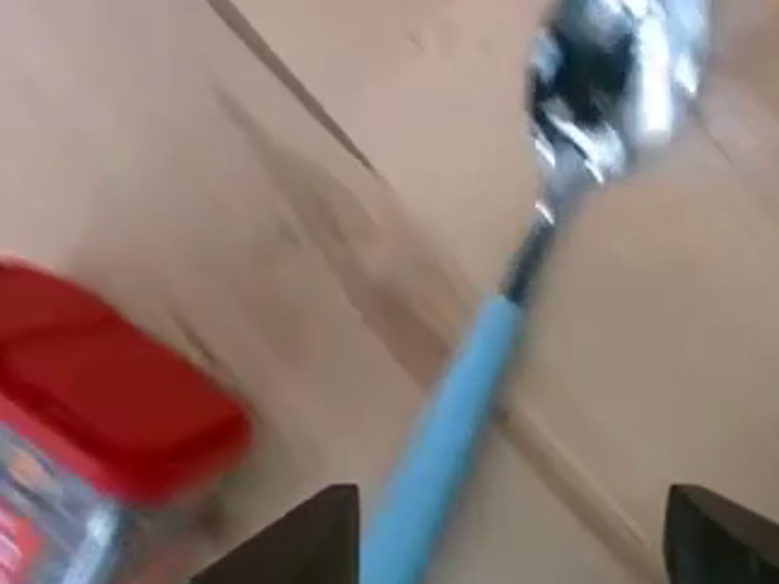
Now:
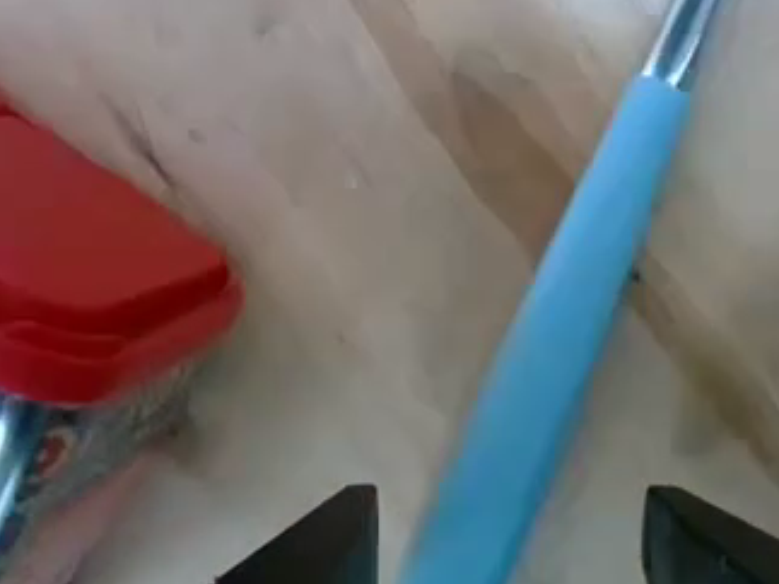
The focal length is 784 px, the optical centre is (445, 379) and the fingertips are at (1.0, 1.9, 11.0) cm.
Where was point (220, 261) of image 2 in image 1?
[239, 409]
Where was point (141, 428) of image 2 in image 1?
[188, 518]
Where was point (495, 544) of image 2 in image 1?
[401, 574]
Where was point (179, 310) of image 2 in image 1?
[215, 445]
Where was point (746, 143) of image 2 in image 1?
[566, 334]
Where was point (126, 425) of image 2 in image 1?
[179, 517]
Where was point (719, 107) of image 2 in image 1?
[548, 312]
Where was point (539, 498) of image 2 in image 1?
[433, 547]
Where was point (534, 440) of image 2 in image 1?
[429, 516]
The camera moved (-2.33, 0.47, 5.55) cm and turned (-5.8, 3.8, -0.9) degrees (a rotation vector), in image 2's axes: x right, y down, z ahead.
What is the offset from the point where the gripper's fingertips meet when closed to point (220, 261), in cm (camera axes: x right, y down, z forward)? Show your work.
Match in image 1: (239, 409)
Lens distortion: small
Corrected for the turn = (239, 409) rotated by (5.8, -3.8, 0.9) degrees = (182, 326)
Parallax in y = 326 - 261 = 65 px
Pixels from centre = 326 - 379 = -53 px
Depth = (focal length × move down - pixels from centre × move ahead) / parallax = (784 × 0.47 - (-53) × 5.55) / 65 = (368.48 - (-294.15)) / 65 = 662.63 / 65 = 10.2 cm
Right of the camera = (x - centre x) × depth / focal length = (220 - 445) × 10.2 / 784 = -2.9 cm
Down from the camera = (y - centre y) × depth / focal length = (261 - 379) × 10.2 / 784 = -1.5 cm
Offset = (right, down, depth) - fingertips = (-2.9, -1.5, 10.2) - (1.0, 1.9, 11.0) = (-3.9, -3.4, -0.8) cm
Would closing now pinch that exact spot? no
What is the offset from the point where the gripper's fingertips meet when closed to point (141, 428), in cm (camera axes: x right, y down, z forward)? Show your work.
Match in image 1: (188, 518)
Lens distortion: small, but the point shifts too little to triangulate reliably
Estimated depth ≈ 9.9 cm
Right of the camera = (x - centre x) × depth / focal length = (141 - 445) × 9.9 / 784 = -3.8 cm
Down from the camera = (y - centre y) × depth / focal length = (428 - 379) × 9.9 / 784 = 0.6 cm
Offset = (right, down, depth) - fingertips = (-3.8, 0.6, 9.9) - (1.0, 1.9, 11.0) = (-4.8, -1.3, -1.1) cm
Would closing now pinch that exact spot? maybe
